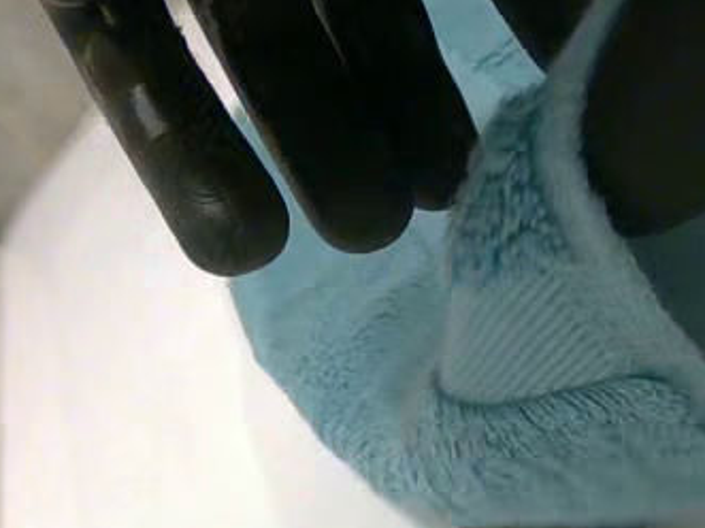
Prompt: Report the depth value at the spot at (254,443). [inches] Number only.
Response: 12.7

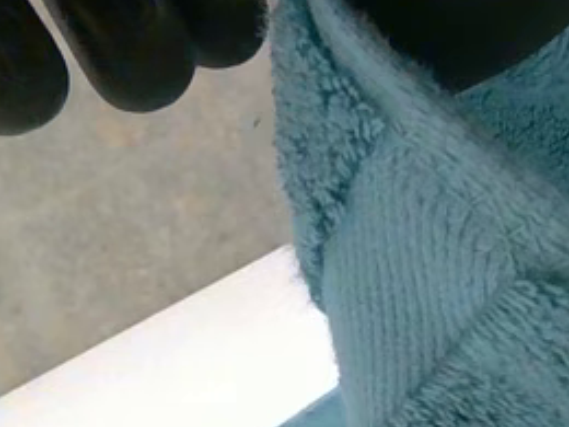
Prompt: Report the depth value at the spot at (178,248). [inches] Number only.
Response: 27.6

